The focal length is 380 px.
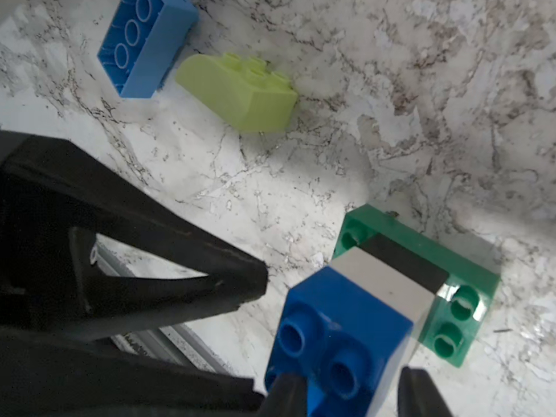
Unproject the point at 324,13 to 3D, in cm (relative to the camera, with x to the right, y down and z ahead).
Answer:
(2.2, -8.3, 16.7)

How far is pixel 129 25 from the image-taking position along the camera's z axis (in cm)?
22.1

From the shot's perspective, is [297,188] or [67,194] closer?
[67,194]

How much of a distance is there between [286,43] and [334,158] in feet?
0.189

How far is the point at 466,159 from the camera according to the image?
140 millimetres

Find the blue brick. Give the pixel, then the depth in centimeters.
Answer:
[343,330], 9.2 centimeters

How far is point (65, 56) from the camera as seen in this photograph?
0.313 meters

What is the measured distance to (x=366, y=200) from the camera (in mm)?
172

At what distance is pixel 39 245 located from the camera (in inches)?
4.92

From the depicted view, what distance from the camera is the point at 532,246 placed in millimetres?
131

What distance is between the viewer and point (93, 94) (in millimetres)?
299

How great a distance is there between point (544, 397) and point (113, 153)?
291 millimetres

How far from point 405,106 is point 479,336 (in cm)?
9.4

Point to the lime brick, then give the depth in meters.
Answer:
(243, 99), 0.166 meters

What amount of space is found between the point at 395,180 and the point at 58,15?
28.8cm

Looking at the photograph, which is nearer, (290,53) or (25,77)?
(290,53)

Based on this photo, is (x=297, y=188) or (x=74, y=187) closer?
(x=74, y=187)

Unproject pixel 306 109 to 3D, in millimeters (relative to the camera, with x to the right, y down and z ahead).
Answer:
(15, -45, 184)

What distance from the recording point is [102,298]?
0.133 metres
